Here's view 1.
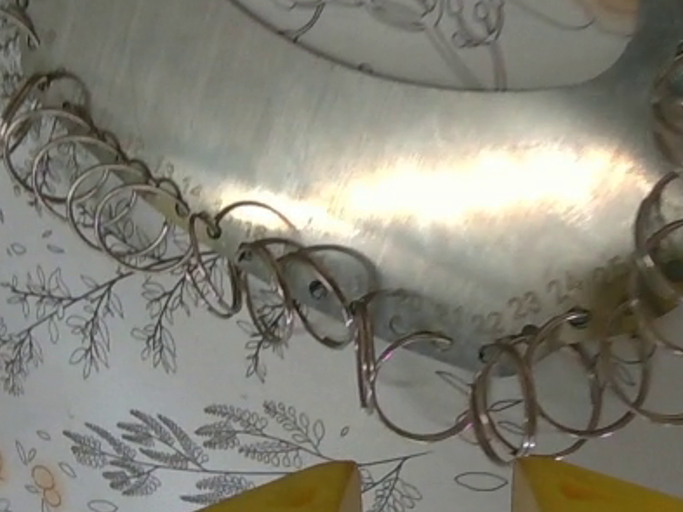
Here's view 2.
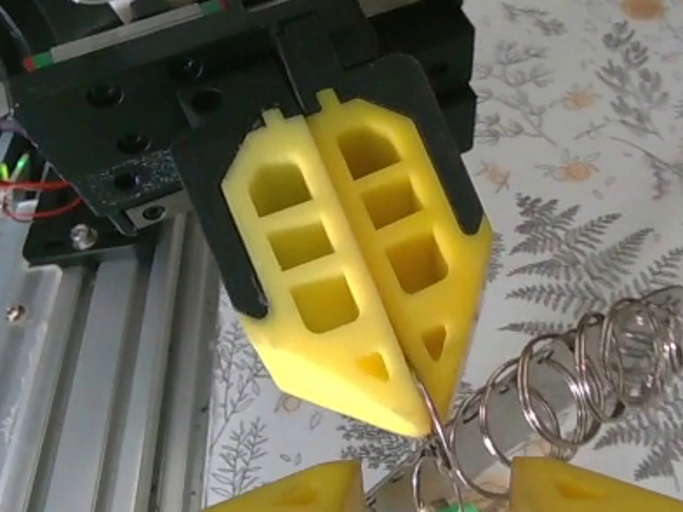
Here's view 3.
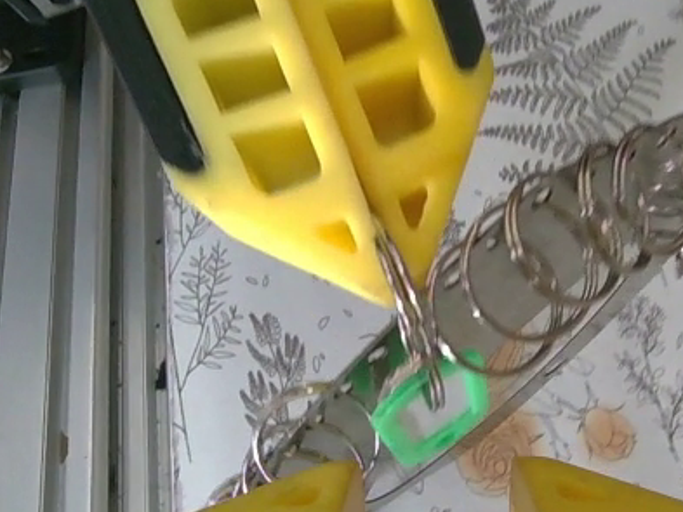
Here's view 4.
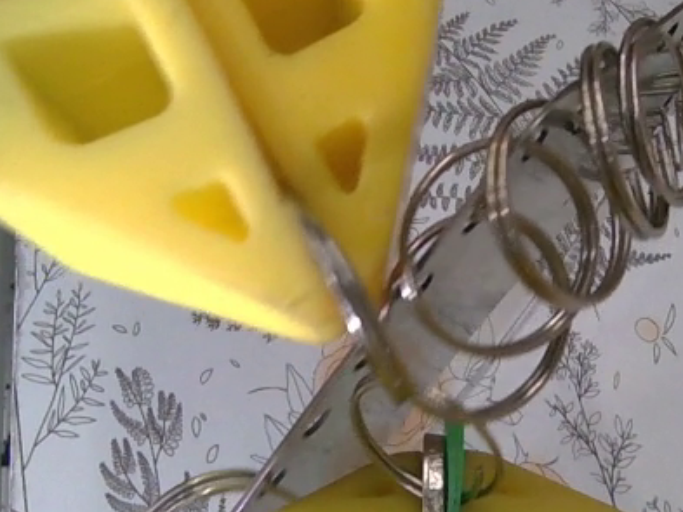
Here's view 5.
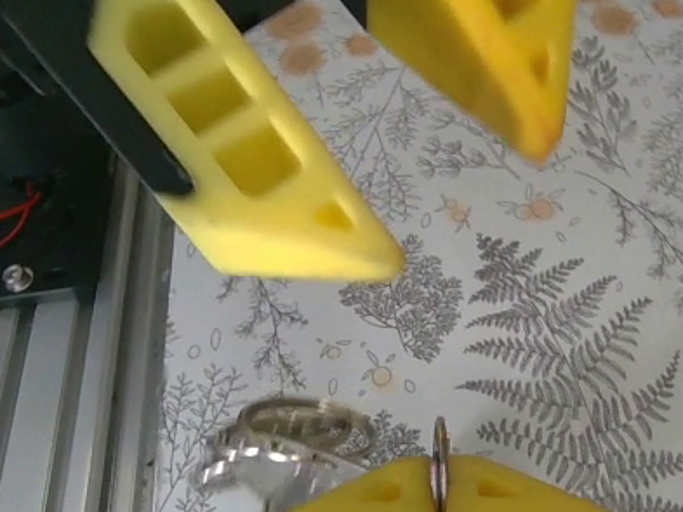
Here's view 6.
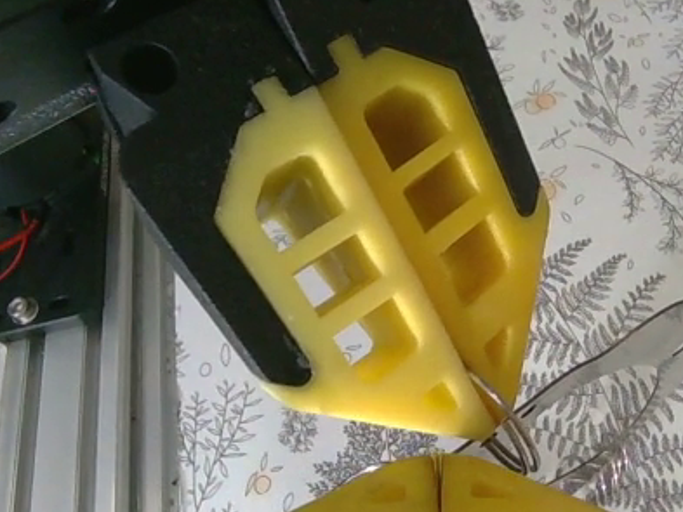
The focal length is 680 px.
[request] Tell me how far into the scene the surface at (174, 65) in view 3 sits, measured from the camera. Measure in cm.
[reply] 10 cm
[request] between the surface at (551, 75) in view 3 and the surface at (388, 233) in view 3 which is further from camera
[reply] The surface at (551, 75) in view 3
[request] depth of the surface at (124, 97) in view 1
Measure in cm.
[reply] 16 cm
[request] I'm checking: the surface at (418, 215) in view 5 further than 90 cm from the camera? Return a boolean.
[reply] False
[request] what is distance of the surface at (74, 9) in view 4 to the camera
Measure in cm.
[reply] 6 cm
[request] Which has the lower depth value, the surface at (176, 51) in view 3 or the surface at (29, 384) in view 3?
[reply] The surface at (176, 51) in view 3
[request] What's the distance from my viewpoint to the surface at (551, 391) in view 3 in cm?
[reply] 24 cm
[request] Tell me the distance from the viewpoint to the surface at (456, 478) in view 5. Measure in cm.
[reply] 8 cm
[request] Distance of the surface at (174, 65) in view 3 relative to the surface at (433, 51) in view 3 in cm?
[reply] 4 cm
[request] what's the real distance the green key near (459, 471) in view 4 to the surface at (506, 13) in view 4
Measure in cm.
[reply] 25 cm
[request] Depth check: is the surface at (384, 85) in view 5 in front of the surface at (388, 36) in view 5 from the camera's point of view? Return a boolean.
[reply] False
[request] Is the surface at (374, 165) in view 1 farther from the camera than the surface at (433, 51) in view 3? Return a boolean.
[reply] True
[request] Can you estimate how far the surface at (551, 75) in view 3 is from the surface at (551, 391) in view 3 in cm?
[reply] 14 cm
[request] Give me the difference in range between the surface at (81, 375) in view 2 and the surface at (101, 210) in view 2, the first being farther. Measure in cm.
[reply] 18 cm
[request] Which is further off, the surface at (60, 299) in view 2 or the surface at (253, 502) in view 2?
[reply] The surface at (60, 299) in view 2
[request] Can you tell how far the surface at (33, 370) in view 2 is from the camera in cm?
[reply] 35 cm
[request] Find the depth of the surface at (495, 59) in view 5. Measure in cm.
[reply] 12 cm
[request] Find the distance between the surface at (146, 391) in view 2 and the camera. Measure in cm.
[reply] 33 cm
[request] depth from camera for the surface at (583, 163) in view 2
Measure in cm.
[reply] 36 cm
